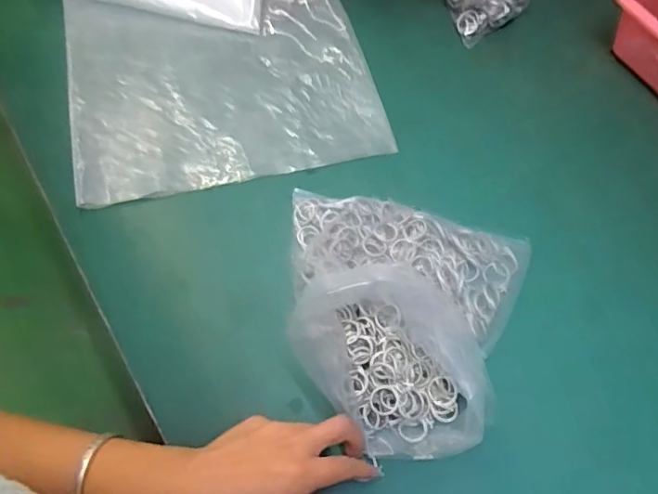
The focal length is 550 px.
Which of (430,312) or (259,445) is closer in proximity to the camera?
(259,445)

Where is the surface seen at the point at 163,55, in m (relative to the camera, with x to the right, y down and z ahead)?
(-0.178, -0.207, 0.592)

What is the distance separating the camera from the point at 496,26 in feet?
2.047

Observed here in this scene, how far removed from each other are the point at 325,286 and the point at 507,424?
0.593 ft

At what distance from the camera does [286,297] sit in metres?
0.457

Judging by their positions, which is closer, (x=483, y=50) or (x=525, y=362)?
(x=525, y=362)

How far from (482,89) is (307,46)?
19.8cm

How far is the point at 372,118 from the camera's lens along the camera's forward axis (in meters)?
0.561

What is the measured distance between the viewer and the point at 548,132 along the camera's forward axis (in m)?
0.582

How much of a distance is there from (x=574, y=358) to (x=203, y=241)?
1.108 ft

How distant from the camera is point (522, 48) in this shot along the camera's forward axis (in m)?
0.622

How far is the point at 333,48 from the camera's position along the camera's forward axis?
58.5cm

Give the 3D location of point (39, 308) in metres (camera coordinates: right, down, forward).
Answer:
(-0.633, 0.135, 1.199)

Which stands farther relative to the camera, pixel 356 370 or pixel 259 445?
pixel 356 370

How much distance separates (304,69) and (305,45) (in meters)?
0.030

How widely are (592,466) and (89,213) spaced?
46.9 centimetres

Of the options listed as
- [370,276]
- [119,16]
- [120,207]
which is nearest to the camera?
[370,276]

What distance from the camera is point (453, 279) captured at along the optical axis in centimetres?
46.2

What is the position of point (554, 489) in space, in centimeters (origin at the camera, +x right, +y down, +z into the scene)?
(16.7, 18.0, 40.6)

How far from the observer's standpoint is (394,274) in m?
0.455

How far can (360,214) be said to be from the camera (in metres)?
0.485

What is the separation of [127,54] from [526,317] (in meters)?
0.488

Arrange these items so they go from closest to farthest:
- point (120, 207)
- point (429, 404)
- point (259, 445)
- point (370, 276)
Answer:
point (259, 445) < point (429, 404) < point (370, 276) < point (120, 207)
